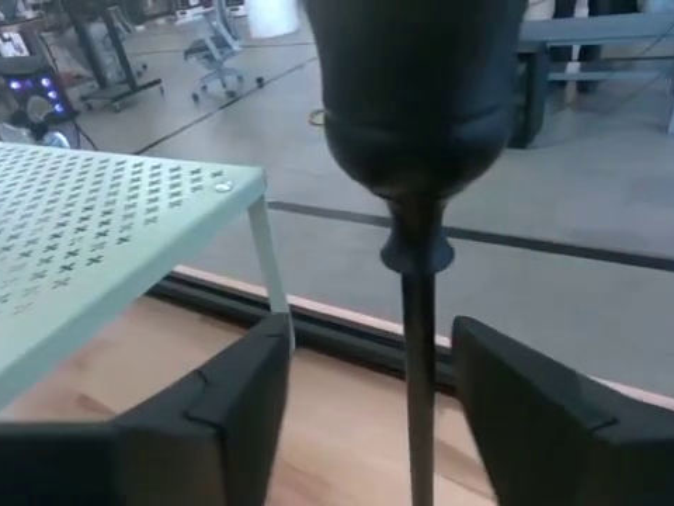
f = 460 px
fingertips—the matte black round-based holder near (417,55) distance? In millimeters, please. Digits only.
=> 63
